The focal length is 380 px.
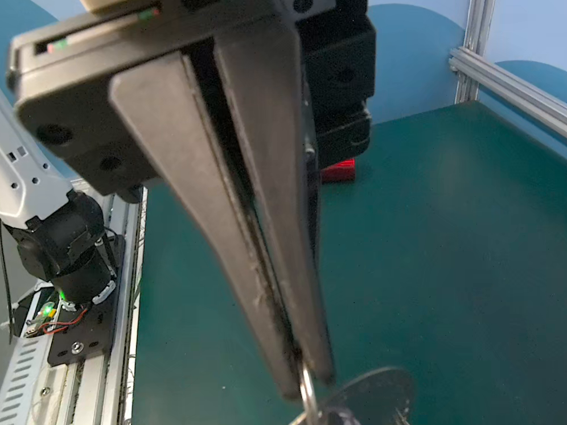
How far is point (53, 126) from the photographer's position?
0.377 ft

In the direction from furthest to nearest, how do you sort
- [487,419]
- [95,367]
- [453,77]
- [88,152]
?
[453,77] > [95,367] > [487,419] > [88,152]

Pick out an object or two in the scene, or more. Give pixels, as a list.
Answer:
- grey hoop (378,386)

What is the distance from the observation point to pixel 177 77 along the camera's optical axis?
0.318 ft

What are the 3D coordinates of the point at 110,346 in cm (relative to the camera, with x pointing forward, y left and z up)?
(47.1, 20.3, -14.8)

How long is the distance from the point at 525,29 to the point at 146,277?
0.747 meters

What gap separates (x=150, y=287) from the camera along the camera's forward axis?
21.03 inches

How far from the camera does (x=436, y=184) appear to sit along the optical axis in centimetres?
61.3

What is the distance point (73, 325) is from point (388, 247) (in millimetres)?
414

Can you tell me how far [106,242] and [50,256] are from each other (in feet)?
0.291

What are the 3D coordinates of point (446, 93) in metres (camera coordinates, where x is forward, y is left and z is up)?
(0.841, -0.368, 0.251)

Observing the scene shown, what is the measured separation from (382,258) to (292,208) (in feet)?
1.473

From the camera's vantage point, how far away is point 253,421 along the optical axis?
0.380 m

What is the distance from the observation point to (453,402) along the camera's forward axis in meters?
0.362

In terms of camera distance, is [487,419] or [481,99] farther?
[481,99]

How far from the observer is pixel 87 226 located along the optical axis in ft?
1.536

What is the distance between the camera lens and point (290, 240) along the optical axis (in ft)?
0.297

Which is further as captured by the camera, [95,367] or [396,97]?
[396,97]
